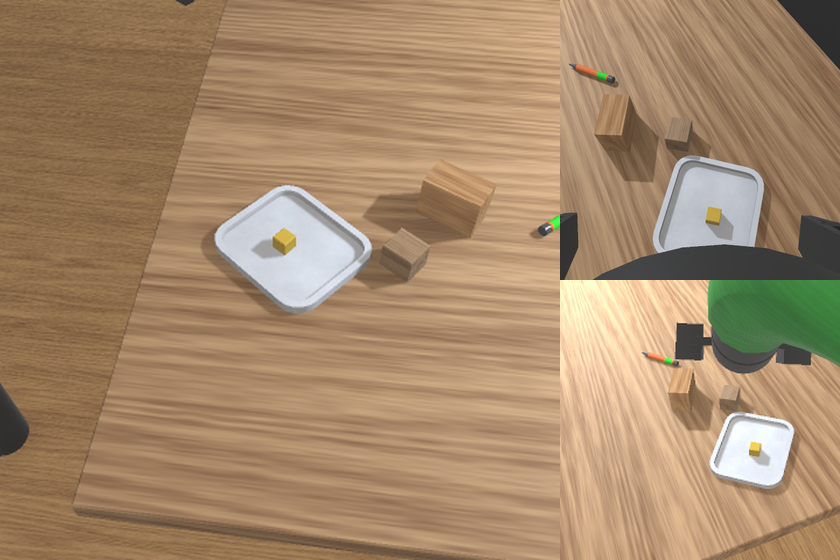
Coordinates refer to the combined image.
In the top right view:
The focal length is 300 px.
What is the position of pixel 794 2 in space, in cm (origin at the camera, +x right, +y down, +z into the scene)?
(27.3, -40.1, 88.1)

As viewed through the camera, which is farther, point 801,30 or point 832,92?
point 801,30

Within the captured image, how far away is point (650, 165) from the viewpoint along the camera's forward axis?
451 mm

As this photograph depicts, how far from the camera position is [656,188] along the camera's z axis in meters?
0.434

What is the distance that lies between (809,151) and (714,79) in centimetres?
19.8

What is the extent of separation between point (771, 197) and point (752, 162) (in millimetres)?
60

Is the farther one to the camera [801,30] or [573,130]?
[801,30]

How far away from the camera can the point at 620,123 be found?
0.424m

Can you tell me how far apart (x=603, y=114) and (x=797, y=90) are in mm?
319

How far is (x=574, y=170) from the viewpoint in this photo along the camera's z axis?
1.471 feet

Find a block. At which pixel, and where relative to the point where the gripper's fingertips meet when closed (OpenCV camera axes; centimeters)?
[678,134], offset (-2.8, -4.3, 32.2)

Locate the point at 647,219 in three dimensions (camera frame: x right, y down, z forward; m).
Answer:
(-0.074, 0.111, 0.413)

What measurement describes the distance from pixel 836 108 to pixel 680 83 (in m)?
0.261

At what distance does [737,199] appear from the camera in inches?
16.63

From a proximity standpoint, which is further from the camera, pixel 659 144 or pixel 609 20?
pixel 609 20

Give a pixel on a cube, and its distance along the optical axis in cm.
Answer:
(713, 216), 39.3 cm

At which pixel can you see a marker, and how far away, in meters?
[594, 73], 0.520 meters

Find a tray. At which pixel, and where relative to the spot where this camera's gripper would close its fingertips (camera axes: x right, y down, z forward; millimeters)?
(703,192), offset (8, 40, 313)

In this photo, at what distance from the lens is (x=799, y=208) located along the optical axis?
41.9 cm

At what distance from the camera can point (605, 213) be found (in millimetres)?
417

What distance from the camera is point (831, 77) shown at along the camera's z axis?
1.715 feet
